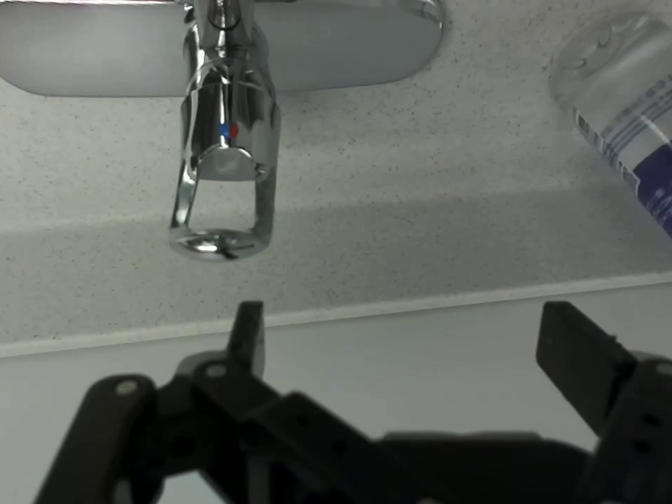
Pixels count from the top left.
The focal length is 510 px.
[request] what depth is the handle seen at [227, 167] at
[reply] around 20.6 cm
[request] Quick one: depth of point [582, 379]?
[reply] around 14.0 cm
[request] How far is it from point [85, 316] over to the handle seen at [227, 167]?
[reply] around 17.9 cm
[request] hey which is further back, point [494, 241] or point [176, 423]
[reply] point [494, 241]
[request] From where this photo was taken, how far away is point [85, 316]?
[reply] around 31.8 cm
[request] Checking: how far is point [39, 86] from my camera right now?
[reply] around 27.5 cm
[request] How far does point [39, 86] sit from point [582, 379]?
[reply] around 29.4 cm
